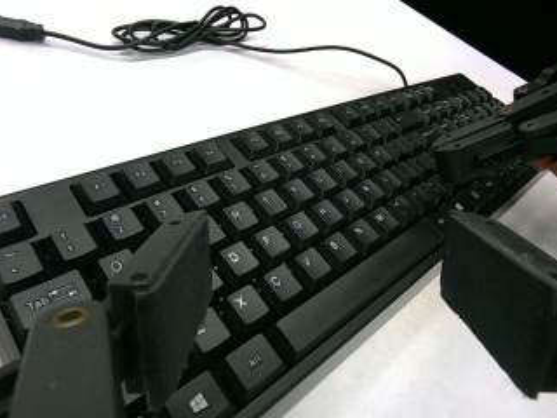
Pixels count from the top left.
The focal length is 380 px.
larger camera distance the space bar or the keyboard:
the keyboard
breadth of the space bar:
1.6 cm
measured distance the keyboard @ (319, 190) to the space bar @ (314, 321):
7.6 cm
